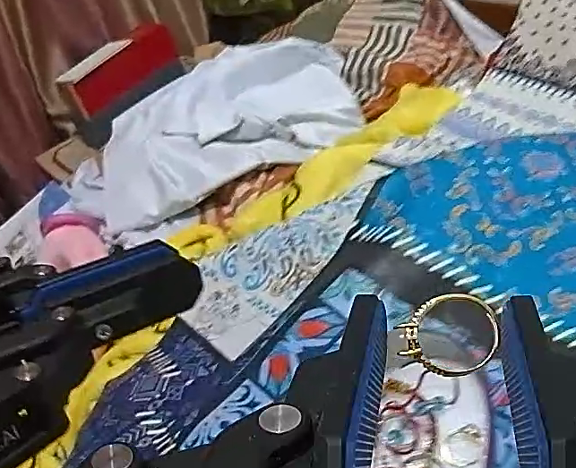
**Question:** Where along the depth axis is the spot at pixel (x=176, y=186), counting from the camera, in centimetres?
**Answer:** approximately 77.9 cm

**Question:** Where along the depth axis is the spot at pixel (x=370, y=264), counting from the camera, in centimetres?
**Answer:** approximately 36.3 cm

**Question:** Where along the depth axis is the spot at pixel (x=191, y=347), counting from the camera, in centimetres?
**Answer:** approximately 42.5 cm

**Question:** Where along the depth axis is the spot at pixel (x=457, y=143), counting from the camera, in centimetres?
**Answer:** approximately 56.4 cm

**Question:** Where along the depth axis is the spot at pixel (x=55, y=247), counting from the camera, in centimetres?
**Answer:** approximately 73.7 cm

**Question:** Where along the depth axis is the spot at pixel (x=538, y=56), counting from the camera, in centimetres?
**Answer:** approximately 57.5 cm

